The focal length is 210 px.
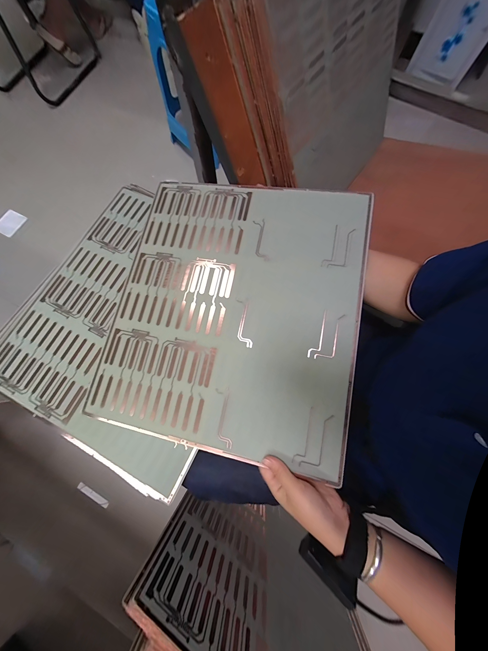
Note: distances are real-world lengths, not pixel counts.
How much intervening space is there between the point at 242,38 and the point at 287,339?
48.6 centimetres

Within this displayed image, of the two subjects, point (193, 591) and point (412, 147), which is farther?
point (412, 147)

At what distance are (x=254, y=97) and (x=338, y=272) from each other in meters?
0.372

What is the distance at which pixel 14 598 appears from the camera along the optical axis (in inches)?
27.78

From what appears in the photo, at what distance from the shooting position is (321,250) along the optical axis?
365mm

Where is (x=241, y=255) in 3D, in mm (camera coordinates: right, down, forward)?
(-5, -131, 386)

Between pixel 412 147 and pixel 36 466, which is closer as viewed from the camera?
pixel 412 147

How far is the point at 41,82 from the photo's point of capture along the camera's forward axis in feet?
4.785

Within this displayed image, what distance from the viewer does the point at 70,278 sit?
43.0 centimetres

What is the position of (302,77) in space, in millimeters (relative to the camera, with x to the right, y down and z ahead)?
(110, -467, 389)

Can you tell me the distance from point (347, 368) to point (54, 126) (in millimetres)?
2012

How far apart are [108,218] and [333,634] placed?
944mm

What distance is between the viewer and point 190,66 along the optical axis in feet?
1.102

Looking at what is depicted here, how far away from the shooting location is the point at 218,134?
410 mm

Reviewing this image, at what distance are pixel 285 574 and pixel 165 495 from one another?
0.351 metres

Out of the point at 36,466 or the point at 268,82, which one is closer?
the point at 268,82

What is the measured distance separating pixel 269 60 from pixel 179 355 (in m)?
0.505

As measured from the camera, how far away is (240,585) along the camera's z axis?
37.2 centimetres

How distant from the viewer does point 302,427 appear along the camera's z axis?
31.7cm

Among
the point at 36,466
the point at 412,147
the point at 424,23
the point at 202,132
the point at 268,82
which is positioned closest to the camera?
the point at 268,82

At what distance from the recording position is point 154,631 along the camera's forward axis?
0.862 ft

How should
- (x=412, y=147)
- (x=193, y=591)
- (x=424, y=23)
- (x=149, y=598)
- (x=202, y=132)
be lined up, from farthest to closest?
(x=424, y=23) > (x=412, y=147) > (x=202, y=132) > (x=193, y=591) > (x=149, y=598)

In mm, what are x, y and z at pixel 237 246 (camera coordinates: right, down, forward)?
(-12, -148, 389)
